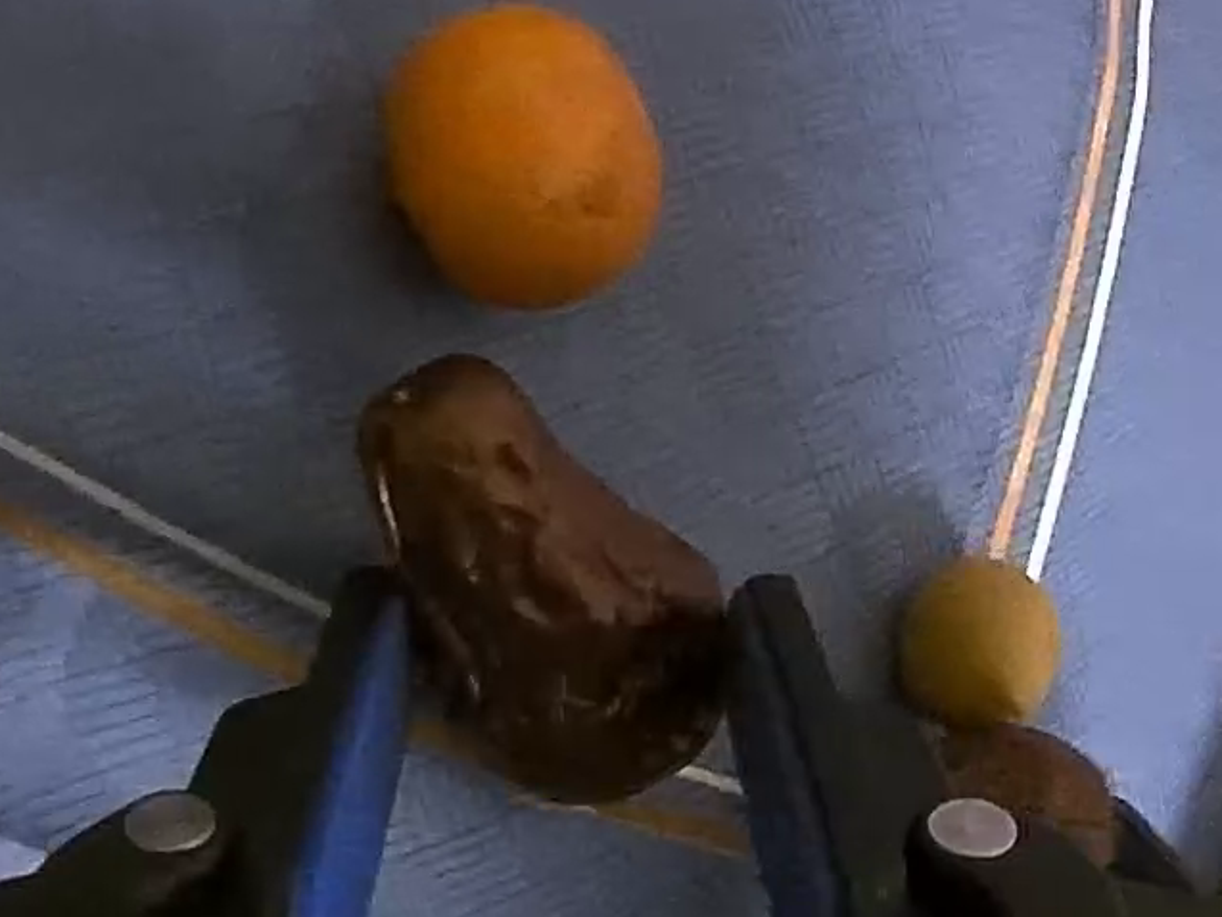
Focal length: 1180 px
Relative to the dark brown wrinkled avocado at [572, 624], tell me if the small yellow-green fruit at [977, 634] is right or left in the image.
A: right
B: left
A: right
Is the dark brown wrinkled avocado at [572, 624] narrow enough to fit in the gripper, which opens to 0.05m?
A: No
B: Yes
B: Yes
